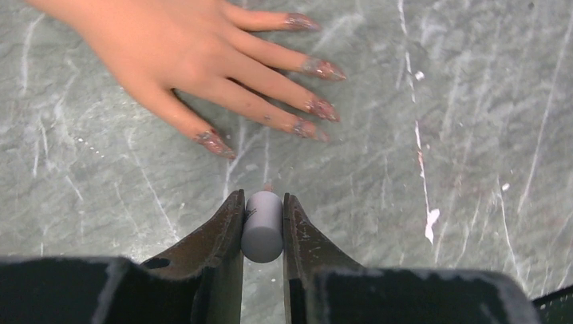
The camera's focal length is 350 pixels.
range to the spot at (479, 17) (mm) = 288
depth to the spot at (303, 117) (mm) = 267
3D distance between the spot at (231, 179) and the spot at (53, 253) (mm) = 138
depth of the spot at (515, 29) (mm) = 298
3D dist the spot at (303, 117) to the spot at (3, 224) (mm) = 226
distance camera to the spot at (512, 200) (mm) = 332
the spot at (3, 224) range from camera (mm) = 233
